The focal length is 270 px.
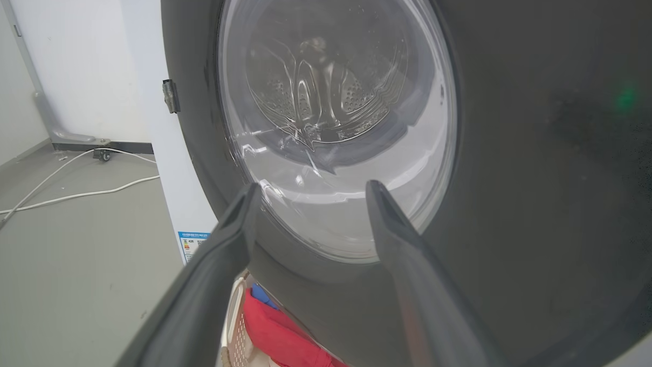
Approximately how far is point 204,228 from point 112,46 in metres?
0.758

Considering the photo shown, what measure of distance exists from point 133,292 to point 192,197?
11.59 inches

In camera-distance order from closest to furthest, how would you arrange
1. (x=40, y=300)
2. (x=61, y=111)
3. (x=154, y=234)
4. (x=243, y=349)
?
(x=243, y=349)
(x=40, y=300)
(x=154, y=234)
(x=61, y=111)

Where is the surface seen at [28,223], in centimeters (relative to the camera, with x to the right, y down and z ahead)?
(-86.6, 11.9, 72.8)

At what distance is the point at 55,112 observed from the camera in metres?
0.944

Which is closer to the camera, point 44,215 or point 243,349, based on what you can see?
point 243,349

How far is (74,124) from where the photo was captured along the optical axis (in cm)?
98.2

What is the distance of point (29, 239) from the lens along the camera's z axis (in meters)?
0.684

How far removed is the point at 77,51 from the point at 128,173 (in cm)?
43.9

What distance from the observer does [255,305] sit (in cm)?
44.4

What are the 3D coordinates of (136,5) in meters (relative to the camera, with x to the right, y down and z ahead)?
(-0.251, -0.236, 0.328)

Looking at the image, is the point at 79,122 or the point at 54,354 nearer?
the point at 54,354

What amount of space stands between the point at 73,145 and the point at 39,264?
603 mm

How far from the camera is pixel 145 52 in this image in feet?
1.179

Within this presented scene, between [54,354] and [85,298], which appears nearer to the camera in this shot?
[54,354]

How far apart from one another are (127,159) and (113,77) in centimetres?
31.8

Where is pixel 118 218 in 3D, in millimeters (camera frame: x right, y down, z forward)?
(-620, 105, 780)

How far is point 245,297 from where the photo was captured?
0.459 meters

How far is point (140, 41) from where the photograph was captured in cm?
35.2

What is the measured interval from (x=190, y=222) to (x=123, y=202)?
0.471 m

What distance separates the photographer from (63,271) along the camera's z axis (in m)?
0.620

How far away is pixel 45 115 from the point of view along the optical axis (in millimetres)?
924

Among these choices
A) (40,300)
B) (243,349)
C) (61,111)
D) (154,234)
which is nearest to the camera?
(243,349)
